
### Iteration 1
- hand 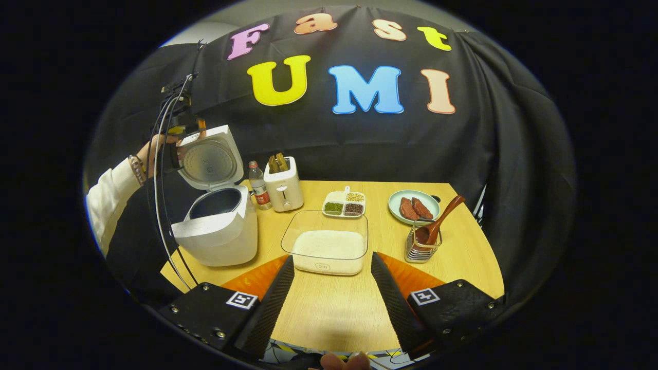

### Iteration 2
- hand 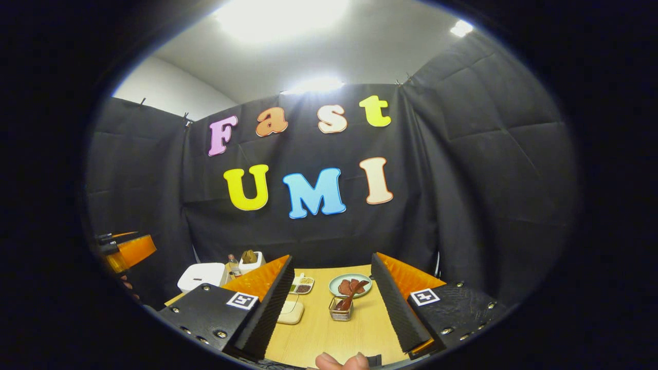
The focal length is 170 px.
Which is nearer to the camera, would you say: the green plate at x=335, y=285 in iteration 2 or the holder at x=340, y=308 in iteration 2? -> Should be the holder.
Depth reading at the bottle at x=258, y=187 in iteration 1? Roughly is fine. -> Maybe 0.60 m.
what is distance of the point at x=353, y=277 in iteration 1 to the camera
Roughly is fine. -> 0.37 m or so.
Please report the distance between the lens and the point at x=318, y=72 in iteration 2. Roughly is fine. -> 2.20 m from the camera.
